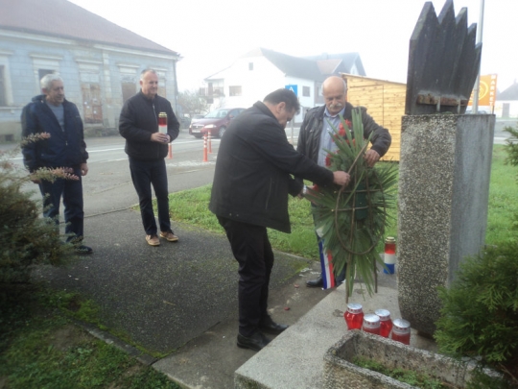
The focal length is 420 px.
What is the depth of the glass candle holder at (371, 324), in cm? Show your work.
Edges: (372, 313), (372, 333)
Real size ≈ 11.6 cm
Apparent size = 333 - 313 = 20 px
Distance from the camera = focal length * real size / apparent size = 420 * 11.6 / 20 = 243.6 cm
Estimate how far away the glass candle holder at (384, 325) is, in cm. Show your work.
Edges: (381, 308), (388, 337)
Real size ≈ 18.1 cm
Apparent size = sqrt((388 - 381)^2 + (337 - 308)^2) = 30 px
Distance from the camera = focal length * real size / apparent size = 420 * 18.1 / 30 = 253.4 cm
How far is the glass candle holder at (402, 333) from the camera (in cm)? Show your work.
Edges: (401, 318), (401, 342)
Real size ≈ 14.1 cm
Apparent size = 342 - 318 = 24 px
Distance from the camera = focal length * real size / apparent size = 420 * 14.1 / 24 = 246.8 cm
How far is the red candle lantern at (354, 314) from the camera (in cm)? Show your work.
Edges: (353, 303), (353, 329)
Real size ≈ 16.8 cm
Apparent size = 329 - 303 = 26 px
Distance from the camera = focal length * real size / apparent size = 420 * 16.8 / 26 = 271.4 cm
